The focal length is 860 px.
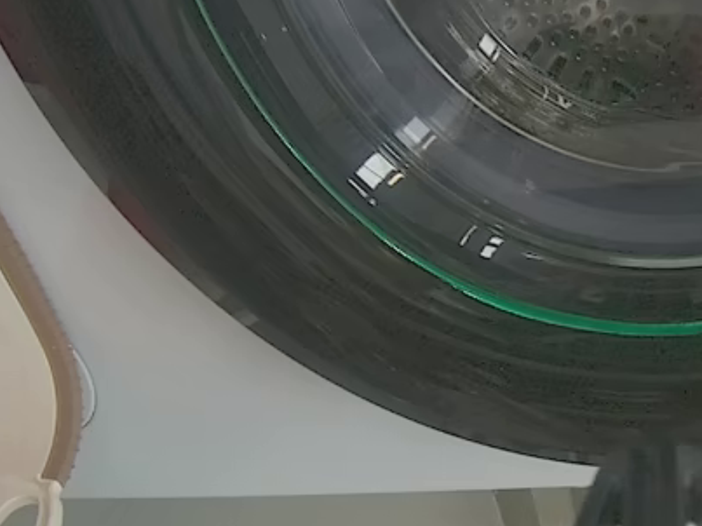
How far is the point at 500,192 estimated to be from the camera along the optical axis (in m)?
0.398

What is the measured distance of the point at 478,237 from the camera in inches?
15.70

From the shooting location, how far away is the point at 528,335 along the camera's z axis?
1.282 ft

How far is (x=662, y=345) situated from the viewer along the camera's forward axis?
14.61 inches

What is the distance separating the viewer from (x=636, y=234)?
380 millimetres

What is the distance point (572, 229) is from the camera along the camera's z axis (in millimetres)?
390

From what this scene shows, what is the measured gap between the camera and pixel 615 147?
0.384 meters
